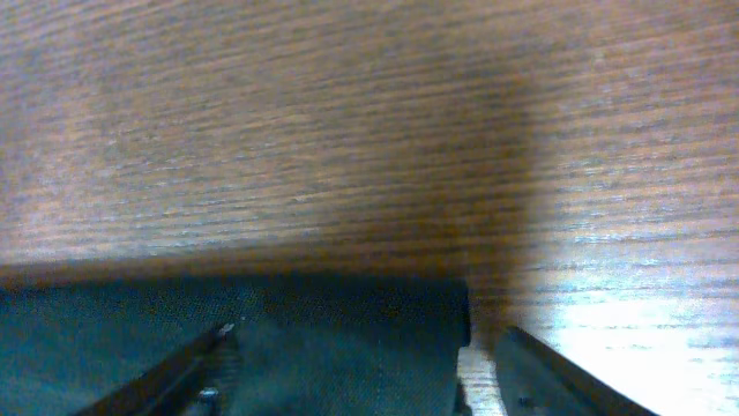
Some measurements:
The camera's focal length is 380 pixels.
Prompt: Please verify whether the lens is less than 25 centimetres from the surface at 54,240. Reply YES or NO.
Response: YES.

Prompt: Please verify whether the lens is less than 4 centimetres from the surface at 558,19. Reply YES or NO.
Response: NO.

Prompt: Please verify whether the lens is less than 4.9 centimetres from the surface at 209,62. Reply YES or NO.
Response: NO.

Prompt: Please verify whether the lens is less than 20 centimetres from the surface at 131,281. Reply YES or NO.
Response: YES.

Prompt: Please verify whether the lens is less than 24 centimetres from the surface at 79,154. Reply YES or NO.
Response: YES.

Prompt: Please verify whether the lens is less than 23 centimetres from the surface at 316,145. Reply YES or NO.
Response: YES.

